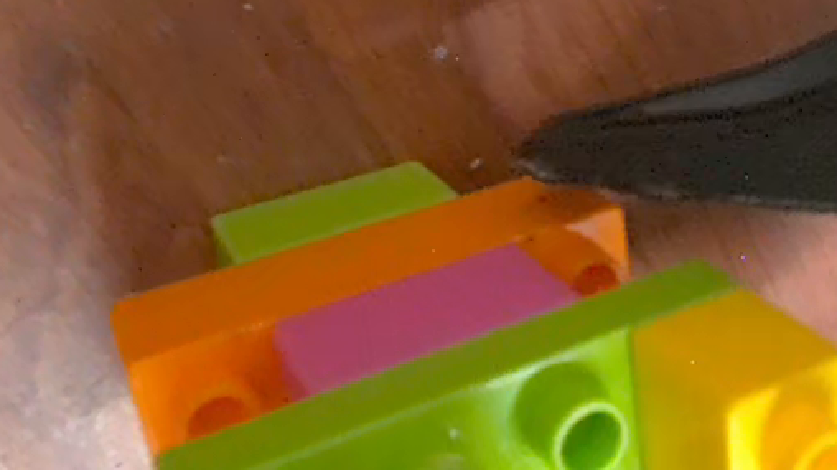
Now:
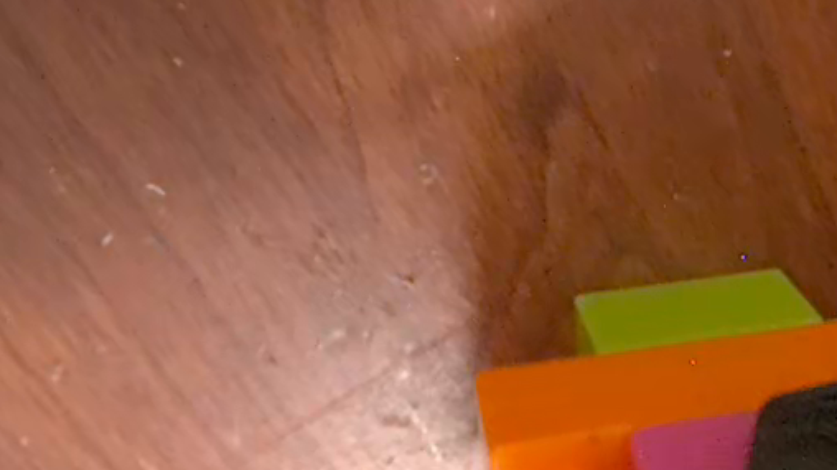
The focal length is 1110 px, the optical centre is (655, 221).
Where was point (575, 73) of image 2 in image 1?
[81, 45]
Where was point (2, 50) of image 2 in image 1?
out of view
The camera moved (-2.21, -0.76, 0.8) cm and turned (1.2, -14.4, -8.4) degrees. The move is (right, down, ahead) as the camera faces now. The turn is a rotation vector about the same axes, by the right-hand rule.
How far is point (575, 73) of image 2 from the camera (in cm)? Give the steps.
In image 1: (81, 45)
Lens distortion: small, but non-square pixels can throw off triangulation
Depth ≈ 15.0 cm
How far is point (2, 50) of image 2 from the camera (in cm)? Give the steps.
In image 1: out of view, so can't triangulate
Depth ≈ 13.5 cm
